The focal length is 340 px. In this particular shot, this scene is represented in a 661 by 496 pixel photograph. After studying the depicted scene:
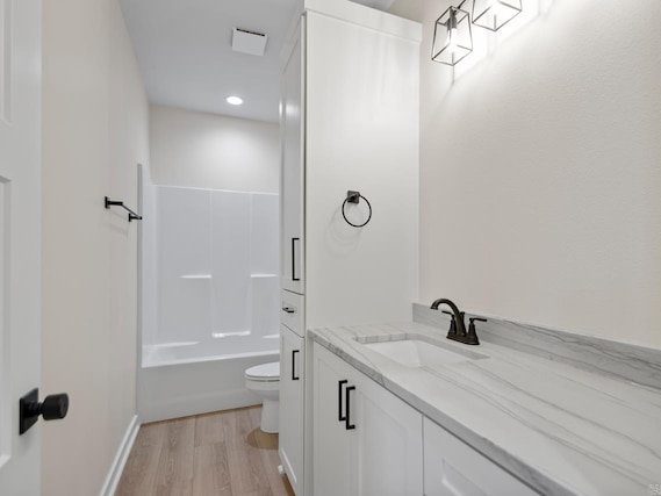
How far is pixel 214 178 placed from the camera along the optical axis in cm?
346

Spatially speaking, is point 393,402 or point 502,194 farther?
point 502,194

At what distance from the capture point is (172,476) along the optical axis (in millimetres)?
1876

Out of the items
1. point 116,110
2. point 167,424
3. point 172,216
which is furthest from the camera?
point 172,216

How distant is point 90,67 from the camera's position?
1.43 metres

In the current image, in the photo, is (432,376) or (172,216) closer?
(432,376)

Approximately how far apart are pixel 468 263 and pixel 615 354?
605 mm

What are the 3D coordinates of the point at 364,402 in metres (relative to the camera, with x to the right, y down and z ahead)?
(0.10, 0.48, 1.04)

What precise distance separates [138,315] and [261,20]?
218cm

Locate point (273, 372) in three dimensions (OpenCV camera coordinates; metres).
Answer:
(-0.41, 0.90, 2.44)

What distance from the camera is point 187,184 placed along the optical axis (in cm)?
336

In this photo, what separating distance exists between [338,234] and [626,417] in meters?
1.14

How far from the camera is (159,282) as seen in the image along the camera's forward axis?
3.02 meters

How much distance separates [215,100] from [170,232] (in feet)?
4.22

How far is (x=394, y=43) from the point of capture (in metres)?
1.68

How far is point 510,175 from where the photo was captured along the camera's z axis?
1.23 m

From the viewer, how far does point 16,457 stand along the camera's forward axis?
0.59 metres

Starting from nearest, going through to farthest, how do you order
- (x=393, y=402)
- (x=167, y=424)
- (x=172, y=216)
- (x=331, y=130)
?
(x=393, y=402)
(x=331, y=130)
(x=167, y=424)
(x=172, y=216)

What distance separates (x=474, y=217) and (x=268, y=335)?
2.45 meters

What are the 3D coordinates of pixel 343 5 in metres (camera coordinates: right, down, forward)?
(0.06, -1.13, 1.57)

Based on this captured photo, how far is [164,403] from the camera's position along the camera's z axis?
2557mm

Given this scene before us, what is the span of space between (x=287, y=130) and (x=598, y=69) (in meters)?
1.34

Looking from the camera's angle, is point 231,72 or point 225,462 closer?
point 225,462
